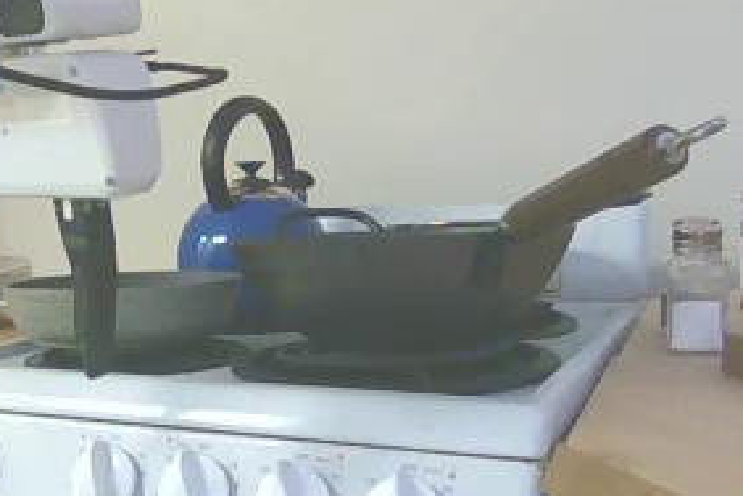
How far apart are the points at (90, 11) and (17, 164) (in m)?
0.093
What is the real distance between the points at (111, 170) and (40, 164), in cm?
4.9
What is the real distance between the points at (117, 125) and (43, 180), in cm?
5.9
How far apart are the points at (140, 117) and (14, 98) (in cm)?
7.3
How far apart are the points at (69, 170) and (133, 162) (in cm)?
3.5
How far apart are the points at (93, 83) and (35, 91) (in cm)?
4.8
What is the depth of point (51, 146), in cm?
53.6
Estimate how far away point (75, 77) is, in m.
0.508
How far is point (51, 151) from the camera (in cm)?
53.7
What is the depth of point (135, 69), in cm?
52.7
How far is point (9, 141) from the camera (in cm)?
55.3
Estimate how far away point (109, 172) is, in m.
0.516
